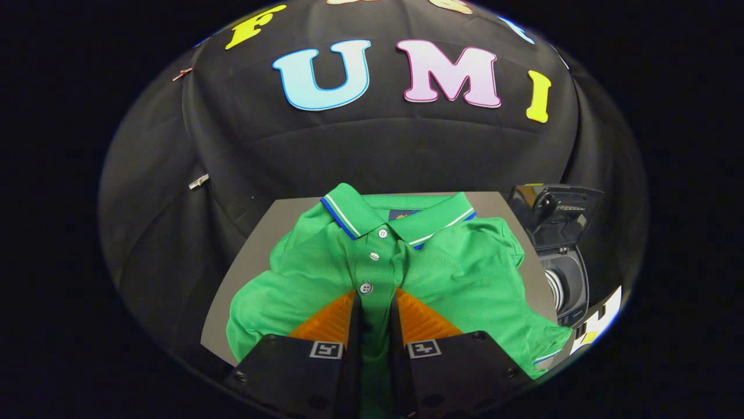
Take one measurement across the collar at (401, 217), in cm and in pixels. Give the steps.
Real span ~ 13.7 cm
Edges: (330, 212), (458, 221)
Span in pixels = sqrt((458 - 330)**2 + (221 - 212)**2) = 128 px
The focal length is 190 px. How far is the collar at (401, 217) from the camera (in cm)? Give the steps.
Depth = focal length * real span / span in pixels = 190 * 13.7 / 128 = 20.3 cm
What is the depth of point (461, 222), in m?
0.182
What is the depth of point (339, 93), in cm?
48.1
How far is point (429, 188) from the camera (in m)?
0.762
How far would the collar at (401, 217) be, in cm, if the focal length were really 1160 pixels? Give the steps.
Depth = focal length * real span / span in pixels = 1160 * 13.7 / 128 = 124.2 cm
